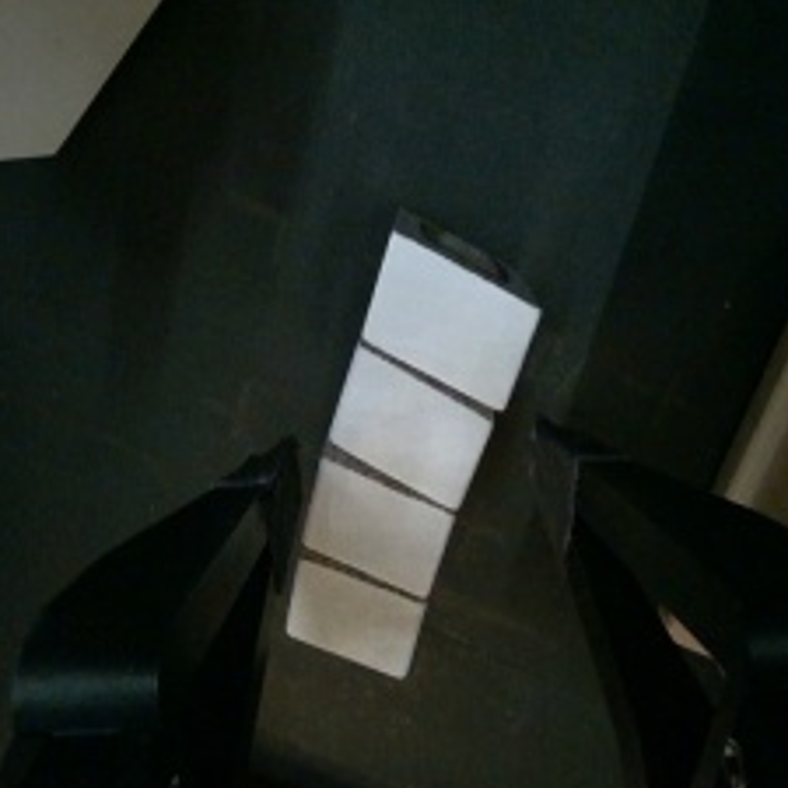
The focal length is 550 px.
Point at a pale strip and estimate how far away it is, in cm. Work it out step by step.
Location: (415, 457)
Endpoints: (342, 394), (474, 466)
Size in pixels = sqrt((474 - 342)^2 + (466 - 394)^2) = 150 px
Real size: about 3.7 cm
Depth = focal length * real size / size in pixels = 550 * 3.7 / 150 = 13.6 cm
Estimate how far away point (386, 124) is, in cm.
15.8
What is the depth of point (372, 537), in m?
0.149
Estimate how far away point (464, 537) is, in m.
0.190
